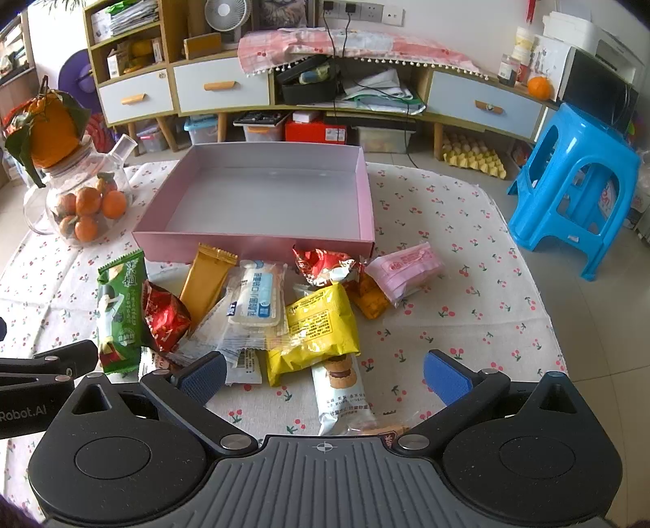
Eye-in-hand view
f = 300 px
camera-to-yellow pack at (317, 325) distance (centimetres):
21.3
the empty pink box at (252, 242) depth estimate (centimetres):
27.7
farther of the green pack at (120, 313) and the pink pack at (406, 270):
pink pack
